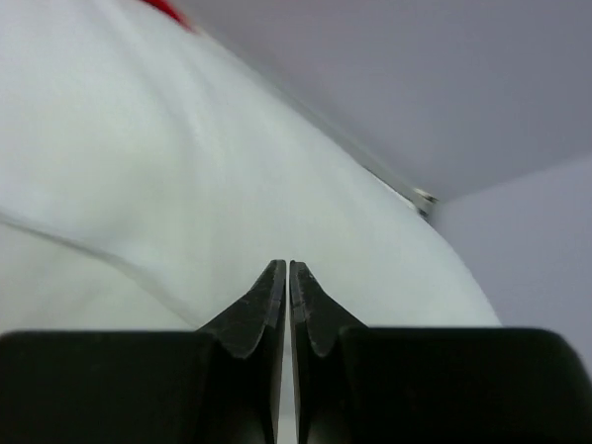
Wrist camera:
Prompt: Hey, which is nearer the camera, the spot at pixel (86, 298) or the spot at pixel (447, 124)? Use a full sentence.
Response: Checking the spot at pixel (86, 298) against the spot at pixel (447, 124), the one with less depth is the spot at pixel (86, 298).

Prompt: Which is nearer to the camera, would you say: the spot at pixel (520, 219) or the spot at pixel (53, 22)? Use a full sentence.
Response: Of the spot at pixel (53, 22) and the spot at pixel (520, 219), the one nearer the lens is the spot at pixel (53, 22).

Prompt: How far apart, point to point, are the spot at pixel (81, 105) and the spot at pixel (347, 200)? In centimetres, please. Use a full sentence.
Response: A straight line from the spot at pixel (81, 105) to the spot at pixel (347, 200) would be 32.4 cm long.

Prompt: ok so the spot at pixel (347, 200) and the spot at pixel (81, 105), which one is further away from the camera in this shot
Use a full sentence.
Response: As for the spot at pixel (347, 200) and the spot at pixel (81, 105), the farther away is the spot at pixel (347, 200).

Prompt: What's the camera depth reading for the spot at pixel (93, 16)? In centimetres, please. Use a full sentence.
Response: The estimated depth of the spot at pixel (93, 16) from the camera is 41.0 cm.

